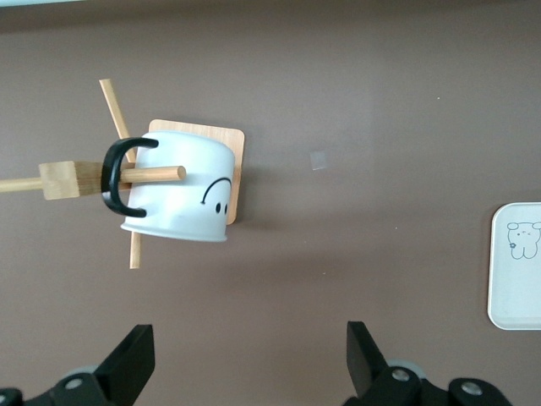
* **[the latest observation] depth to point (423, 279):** 0.56 metres
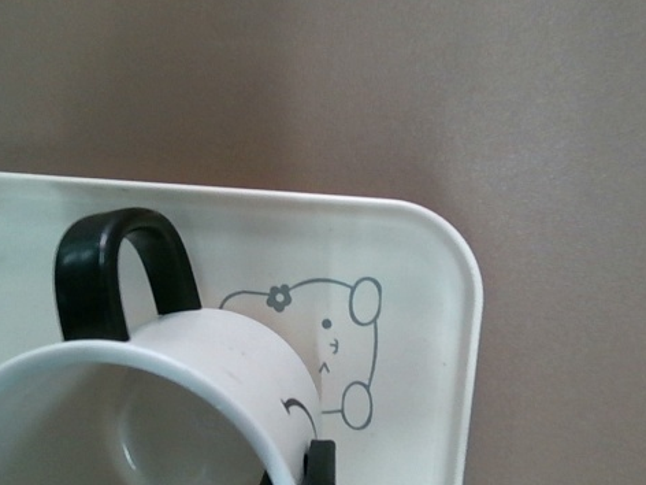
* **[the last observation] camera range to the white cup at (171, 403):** 0.21 metres
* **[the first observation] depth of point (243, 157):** 0.55 metres
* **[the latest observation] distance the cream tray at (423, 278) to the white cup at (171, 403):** 0.11 metres
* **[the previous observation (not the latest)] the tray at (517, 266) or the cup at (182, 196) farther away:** the tray
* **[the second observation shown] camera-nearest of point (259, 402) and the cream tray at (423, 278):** point (259, 402)
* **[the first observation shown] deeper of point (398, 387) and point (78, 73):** point (78, 73)
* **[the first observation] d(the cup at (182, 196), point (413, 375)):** 0.19 metres
